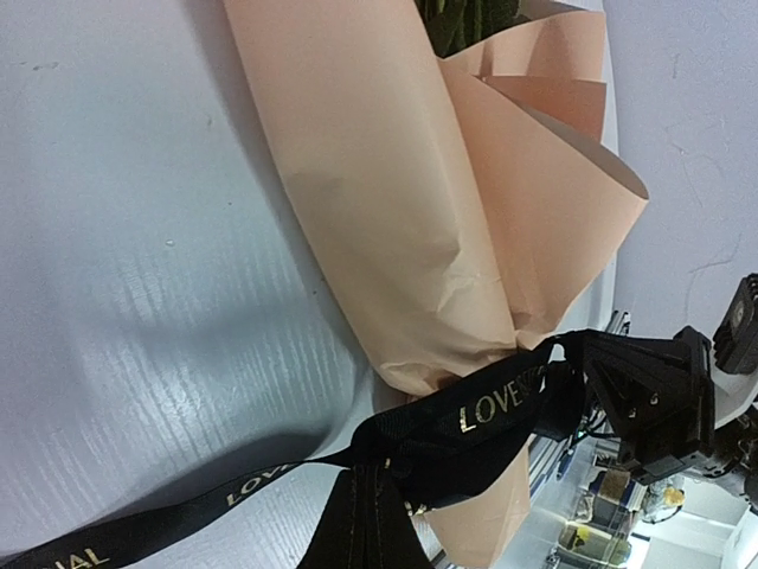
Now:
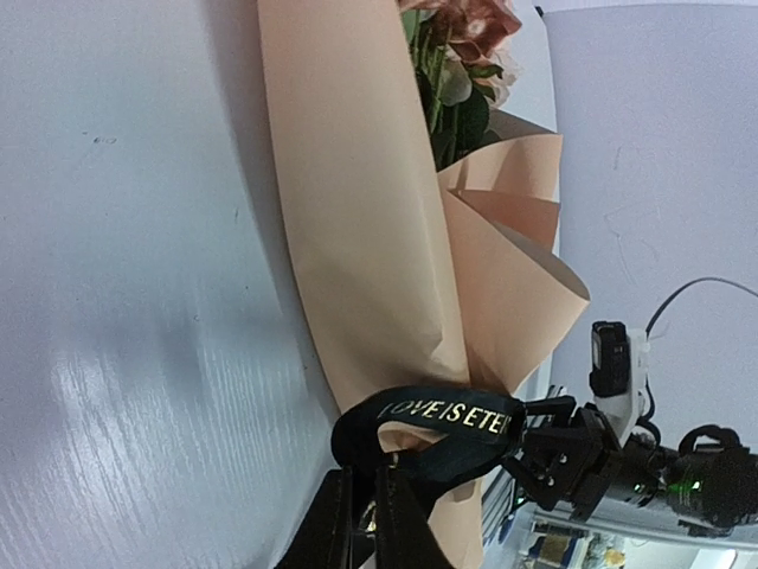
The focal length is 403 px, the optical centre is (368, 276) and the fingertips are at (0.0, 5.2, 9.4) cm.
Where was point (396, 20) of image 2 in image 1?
out of view
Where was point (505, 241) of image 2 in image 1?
[536, 125]
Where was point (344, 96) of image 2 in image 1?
out of view
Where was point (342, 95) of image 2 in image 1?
out of view
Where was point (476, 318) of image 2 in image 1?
[507, 223]
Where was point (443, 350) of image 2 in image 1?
[464, 262]
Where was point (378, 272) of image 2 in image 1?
[371, 169]
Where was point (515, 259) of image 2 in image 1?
[551, 147]
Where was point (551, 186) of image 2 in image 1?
[596, 68]
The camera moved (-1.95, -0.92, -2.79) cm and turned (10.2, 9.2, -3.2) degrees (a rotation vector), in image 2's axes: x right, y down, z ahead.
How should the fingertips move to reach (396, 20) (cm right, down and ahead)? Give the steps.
Match in image 1: out of view, so can't triangulate
Depth by eye ≈ 10.7 cm
Right of the camera ≈ 0.8 cm
Down from the camera ≈ -7.9 cm
From the fingertips = (right, down, depth) − fingertips = (0.8, -7.9, 10.7) − (0.0, 5.2, 9.4) = (0.8, -13.1, 1.3) cm
Would closing now pinch that exact spot? no
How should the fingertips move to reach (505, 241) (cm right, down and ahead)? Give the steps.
Match in image 1: (536, 125)
Lens distortion: too large to triangulate
Depth by eye ≈ 14.0 cm
Right of the camera ≈ 4.9 cm
Down from the camera ≈ -1.3 cm
From the fingertips = (right, down, depth) − fingertips = (4.9, -1.3, 14.0) − (0.0, 5.2, 9.4) = (4.9, -6.5, 4.6) cm
Would closing now pinch that exact spot? no
